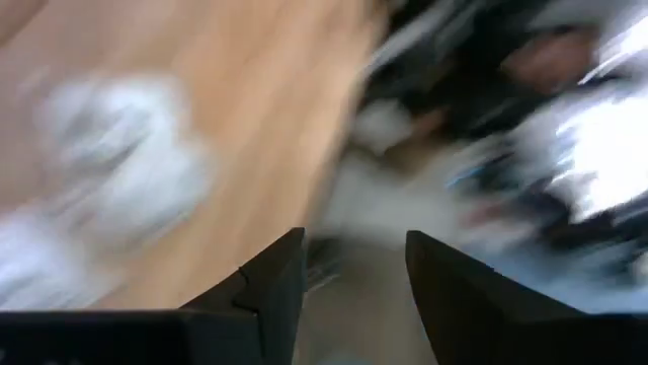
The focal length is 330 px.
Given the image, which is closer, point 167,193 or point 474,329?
point 474,329

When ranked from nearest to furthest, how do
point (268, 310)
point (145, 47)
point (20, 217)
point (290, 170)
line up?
point (268, 310)
point (20, 217)
point (145, 47)
point (290, 170)

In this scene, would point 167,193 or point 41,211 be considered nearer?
point 41,211

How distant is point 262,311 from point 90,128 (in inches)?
8.01

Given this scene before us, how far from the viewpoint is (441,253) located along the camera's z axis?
0.280ft

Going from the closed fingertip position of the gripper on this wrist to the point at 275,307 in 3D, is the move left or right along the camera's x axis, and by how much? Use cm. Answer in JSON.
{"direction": "left", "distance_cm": 2.1}

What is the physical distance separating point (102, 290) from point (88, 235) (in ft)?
0.139

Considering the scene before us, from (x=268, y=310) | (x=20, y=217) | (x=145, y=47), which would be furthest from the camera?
(x=145, y=47)

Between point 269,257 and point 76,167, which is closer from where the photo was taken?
point 269,257

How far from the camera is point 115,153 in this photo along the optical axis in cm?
21.0

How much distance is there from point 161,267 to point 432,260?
10.01 inches

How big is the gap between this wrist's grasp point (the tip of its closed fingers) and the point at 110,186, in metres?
0.182

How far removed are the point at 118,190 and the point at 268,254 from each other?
0.183 metres

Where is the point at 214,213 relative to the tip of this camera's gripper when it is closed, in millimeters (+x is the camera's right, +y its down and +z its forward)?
(-119, 7, 207)

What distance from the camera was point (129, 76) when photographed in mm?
234

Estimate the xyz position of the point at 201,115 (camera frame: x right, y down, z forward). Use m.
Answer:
(-0.112, -0.063, 0.292)

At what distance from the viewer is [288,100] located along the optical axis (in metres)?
0.402

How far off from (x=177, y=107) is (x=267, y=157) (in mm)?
125

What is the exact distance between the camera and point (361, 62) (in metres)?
0.575

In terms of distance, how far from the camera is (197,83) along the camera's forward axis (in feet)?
0.935

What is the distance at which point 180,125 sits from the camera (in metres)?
0.275

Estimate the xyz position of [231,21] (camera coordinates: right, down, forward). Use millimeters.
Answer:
(-91, -157, 311)

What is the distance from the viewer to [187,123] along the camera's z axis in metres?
0.280

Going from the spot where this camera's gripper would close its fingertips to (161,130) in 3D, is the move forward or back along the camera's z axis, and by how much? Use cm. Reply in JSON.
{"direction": "forward", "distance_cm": 12.6}

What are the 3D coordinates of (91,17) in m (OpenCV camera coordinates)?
(-0.152, -0.109, 0.210)

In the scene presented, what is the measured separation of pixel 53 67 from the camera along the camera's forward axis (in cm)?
19.5
